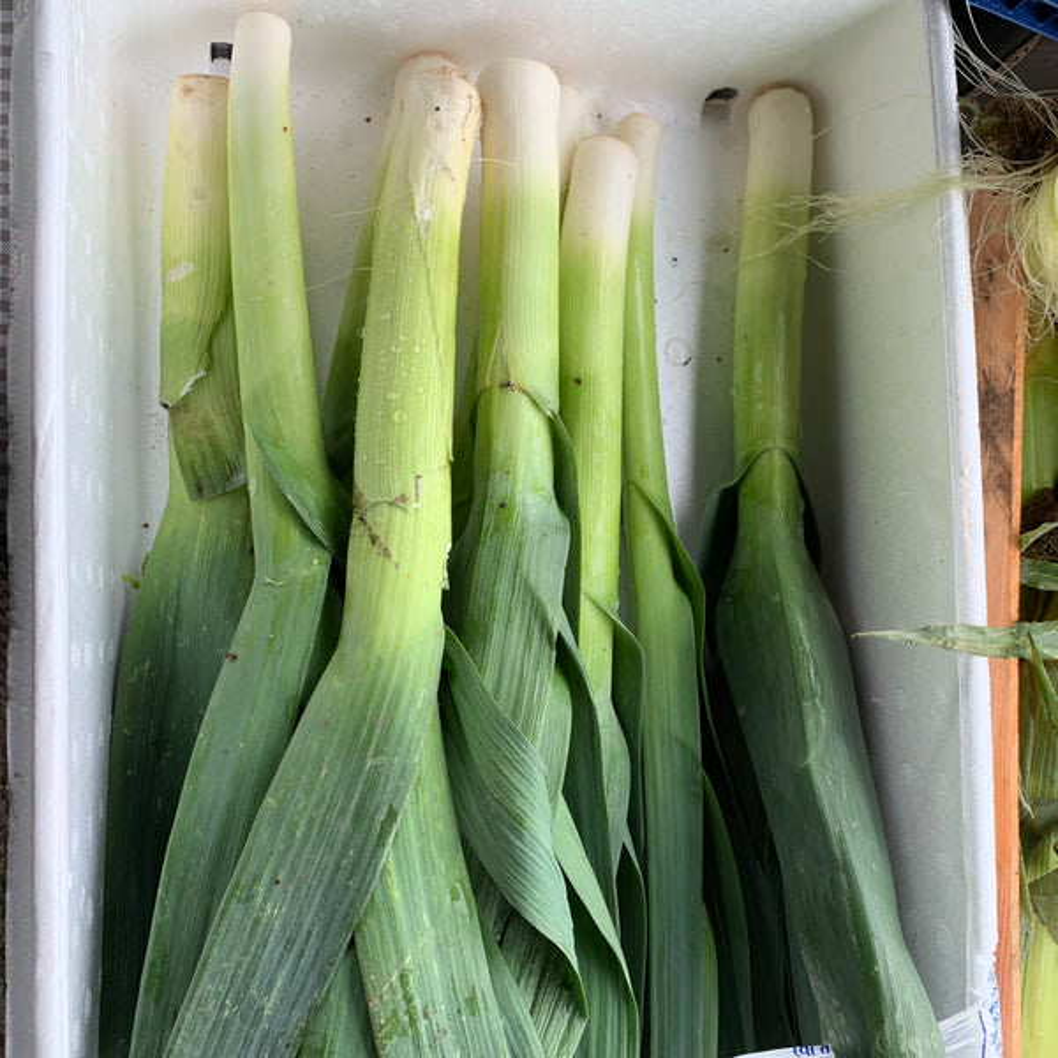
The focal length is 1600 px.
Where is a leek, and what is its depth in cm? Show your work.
Pixel: (367, 663)
Edges: (290, 1051), (431, 71)
Apparent size = √((431 - 290)² + (1051 - 71)²) = 990 px
True size ≈ 43.0 cm
Depth = focal length · true size / apparent size = 1600 · 43.0 / 990 = 69.5 cm
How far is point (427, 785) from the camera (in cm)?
69.9
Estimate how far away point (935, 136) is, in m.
0.815
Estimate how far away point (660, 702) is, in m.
0.810
